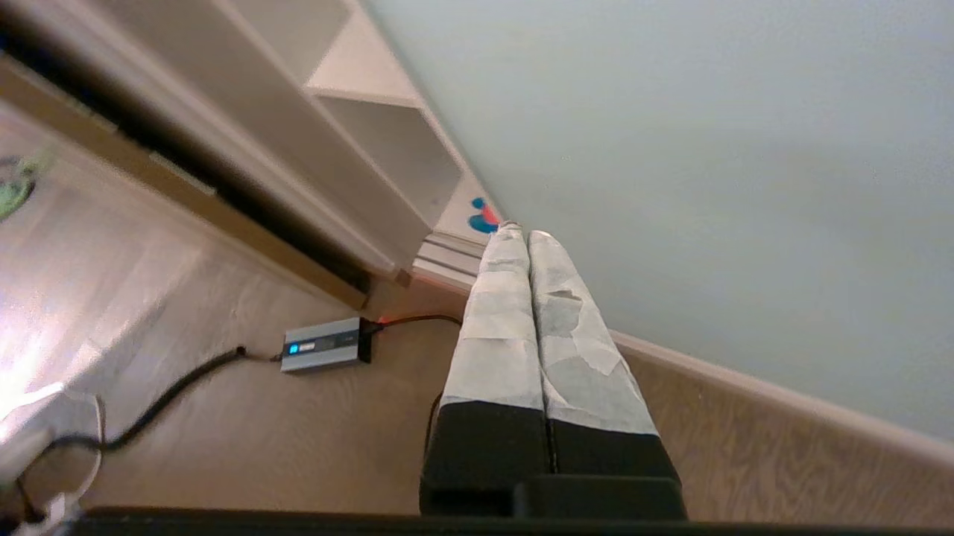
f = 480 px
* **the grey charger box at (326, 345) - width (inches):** 4
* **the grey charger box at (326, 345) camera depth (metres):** 1.15
